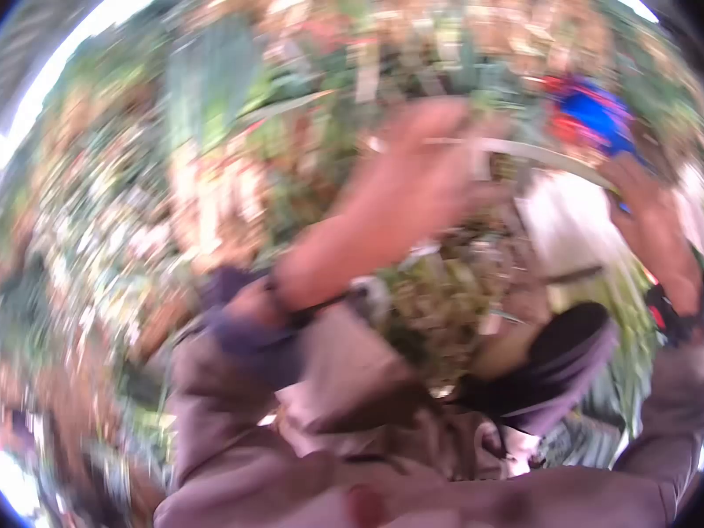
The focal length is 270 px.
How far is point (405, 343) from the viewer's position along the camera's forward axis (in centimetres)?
58.4

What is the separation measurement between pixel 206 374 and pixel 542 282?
744 millimetres

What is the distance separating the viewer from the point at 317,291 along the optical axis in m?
0.209

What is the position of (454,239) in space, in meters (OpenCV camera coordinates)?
(0.321, -0.078, 0.806)

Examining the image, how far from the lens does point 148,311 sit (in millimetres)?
900

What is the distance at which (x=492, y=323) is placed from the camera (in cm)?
74.0

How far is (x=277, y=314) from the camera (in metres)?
0.215

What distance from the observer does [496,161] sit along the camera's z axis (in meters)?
0.857

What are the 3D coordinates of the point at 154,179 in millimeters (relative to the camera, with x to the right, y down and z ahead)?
(-893, -382, 944)

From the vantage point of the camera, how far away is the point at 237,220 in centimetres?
77.3

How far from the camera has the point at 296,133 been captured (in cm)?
85.8

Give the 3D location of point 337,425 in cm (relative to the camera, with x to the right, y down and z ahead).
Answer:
(-2.2, 25.1, 36.7)

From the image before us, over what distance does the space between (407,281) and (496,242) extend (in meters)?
0.408

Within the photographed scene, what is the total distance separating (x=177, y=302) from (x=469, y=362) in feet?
3.399

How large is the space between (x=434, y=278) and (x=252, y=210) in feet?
1.869

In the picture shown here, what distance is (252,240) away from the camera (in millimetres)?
836
